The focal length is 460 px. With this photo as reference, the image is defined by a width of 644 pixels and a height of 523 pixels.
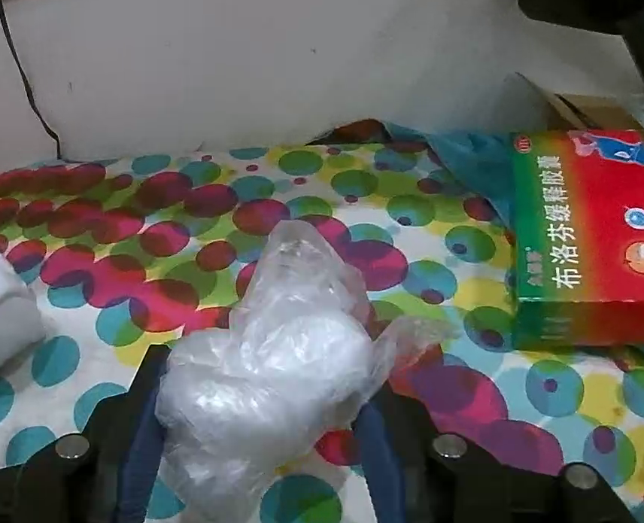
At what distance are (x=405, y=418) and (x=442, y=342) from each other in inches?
3.20

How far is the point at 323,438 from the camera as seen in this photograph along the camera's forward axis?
14.2cm

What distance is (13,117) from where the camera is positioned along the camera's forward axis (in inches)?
9.28

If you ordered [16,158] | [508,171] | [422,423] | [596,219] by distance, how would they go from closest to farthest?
[422,423], [596,219], [508,171], [16,158]

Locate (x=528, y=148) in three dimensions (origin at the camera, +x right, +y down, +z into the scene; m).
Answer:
(0.099, -0.051, 0.199)

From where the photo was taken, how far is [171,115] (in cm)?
25.0

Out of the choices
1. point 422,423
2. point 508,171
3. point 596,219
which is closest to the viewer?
point 422,423

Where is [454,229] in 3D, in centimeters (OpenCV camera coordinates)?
(6.2, -1.4, 21.1)

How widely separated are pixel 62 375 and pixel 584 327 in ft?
0.64

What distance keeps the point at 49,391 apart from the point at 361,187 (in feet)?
0.57

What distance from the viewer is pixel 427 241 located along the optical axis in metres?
0.21

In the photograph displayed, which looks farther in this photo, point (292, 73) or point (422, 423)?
point (292, 73)

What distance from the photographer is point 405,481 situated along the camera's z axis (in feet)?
0.24

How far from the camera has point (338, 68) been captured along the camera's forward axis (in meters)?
0.24

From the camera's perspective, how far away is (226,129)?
0.851 feet

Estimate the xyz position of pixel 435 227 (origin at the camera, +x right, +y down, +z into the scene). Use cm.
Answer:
(5.3, -1.5, 21.2)

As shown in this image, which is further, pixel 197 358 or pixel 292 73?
pixel 292 73

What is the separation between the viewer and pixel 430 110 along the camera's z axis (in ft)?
0.85

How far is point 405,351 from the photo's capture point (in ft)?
0.37

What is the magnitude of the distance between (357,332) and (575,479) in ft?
0.19

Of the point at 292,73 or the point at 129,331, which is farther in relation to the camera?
the point at 292,73

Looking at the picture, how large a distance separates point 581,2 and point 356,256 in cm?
15.8

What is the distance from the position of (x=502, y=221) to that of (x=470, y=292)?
0.165ft
